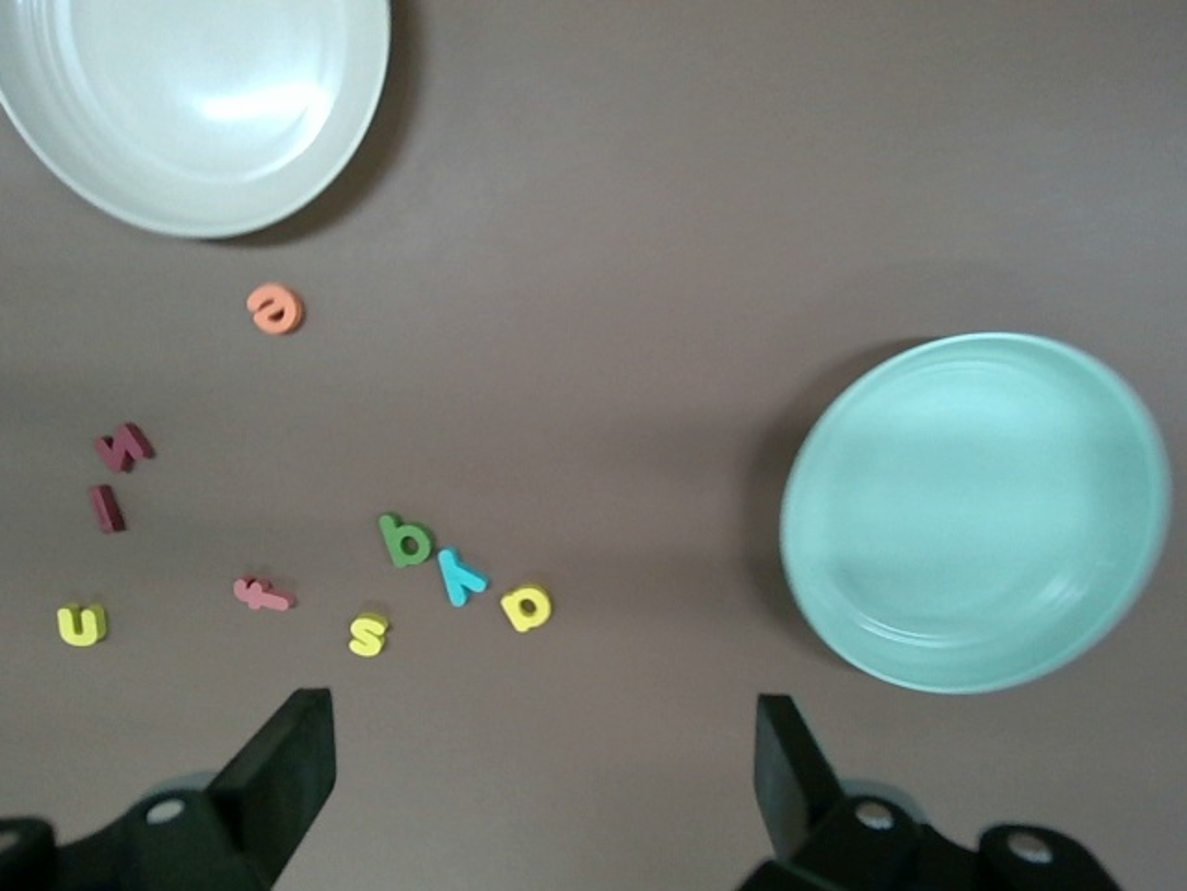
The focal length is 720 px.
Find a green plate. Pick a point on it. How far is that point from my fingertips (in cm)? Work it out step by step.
Where the fingertips would meet: at (550, 710), depth: about 16.4 cm
Green plate: at (978, 492), depth: about 39.4 cm
Ahead = object depth - fingertip depth = 39.4 - 16.4 = 23.0 cm
Right of the fingertips: about 22.1 cm
Down from the fingertips: about -3.5 cm
Total distance = sqrt(ahead^2 + right^2 + down^2) = sqrt(23.0^2 + 22.1^2 + (-3.5)^2) = 32.1 cm
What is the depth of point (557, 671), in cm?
43.3
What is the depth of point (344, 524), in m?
0.42
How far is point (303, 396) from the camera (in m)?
0.40
